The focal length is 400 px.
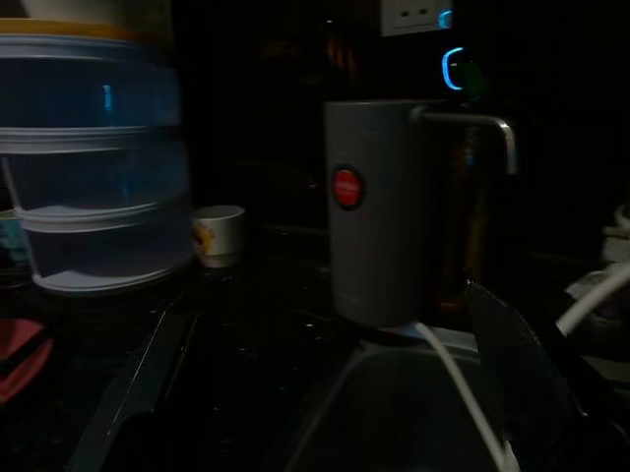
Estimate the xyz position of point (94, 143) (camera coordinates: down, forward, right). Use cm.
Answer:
(-10.6, 48.0, -26.8)

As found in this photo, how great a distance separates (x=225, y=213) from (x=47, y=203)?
23.7cm

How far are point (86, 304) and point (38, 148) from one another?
0.198 metres

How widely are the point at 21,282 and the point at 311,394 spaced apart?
46.3 centimetres

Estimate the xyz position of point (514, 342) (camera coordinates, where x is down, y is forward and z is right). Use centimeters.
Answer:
(2.3, 8.3, 4.1)

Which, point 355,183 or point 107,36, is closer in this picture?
point 355,183

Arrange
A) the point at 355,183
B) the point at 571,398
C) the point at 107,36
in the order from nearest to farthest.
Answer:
the point at 571,398 → the point at 355,183 → the point at 107,36

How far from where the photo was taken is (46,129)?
495 mm

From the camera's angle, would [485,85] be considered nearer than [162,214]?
Yes

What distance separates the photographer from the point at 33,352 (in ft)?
1.266

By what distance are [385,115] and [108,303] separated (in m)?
0.409

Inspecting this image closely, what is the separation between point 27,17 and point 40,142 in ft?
0.469

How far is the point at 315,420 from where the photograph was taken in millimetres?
360

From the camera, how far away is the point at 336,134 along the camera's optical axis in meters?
0.401

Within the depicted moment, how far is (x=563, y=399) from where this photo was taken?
68 millimetres

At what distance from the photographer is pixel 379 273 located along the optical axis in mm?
425

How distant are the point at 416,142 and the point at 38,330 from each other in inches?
16.70

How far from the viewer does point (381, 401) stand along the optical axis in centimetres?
43.6

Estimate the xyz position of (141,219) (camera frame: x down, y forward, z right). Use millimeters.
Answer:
(-14, 522, -229)

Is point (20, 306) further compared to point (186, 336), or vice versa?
point (20, 306)

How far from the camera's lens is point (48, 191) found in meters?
0.519

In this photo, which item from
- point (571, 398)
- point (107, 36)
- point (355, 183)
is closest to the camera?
point (571, 398)

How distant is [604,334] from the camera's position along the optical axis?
413 millimetres
